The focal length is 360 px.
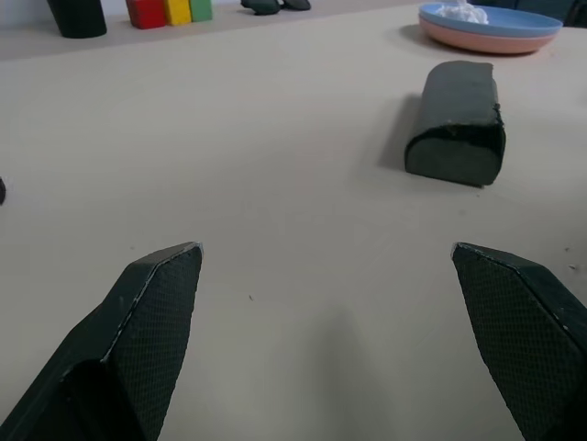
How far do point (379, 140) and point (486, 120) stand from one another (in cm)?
8.1

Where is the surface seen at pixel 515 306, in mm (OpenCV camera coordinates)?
(45, 17, 73)

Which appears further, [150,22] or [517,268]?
[150,22]

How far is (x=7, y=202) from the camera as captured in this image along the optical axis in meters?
0.210

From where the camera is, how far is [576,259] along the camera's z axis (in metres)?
0.183

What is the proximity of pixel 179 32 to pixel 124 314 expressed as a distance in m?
0.588

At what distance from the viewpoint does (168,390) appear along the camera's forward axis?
7.4 centimetres

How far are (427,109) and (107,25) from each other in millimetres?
565

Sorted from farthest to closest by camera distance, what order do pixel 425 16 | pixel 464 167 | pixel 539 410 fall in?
pixel 425 16 > pixel 464 167 > pixel 539 410

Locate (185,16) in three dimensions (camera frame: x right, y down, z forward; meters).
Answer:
(-0.179, -0.343, 0.593)

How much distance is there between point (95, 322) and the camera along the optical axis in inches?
2.40

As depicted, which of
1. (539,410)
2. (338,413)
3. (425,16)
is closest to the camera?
(539,410)

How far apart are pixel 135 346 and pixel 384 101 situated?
0.326 meters

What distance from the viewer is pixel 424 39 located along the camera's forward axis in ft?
1.731

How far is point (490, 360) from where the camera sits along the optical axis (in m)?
0.082

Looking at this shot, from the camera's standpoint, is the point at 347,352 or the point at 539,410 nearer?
the point at 539,410

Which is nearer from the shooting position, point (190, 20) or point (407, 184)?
point (407, 184)

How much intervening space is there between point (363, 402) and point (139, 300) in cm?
9.1

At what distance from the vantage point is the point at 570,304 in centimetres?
6.5

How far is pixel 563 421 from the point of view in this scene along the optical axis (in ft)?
0.197

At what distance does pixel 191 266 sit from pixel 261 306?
0.066 metres

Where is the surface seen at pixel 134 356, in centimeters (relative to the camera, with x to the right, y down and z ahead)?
(-2.8, 2.3, 6.2)

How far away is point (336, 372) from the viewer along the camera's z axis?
13.2 cm
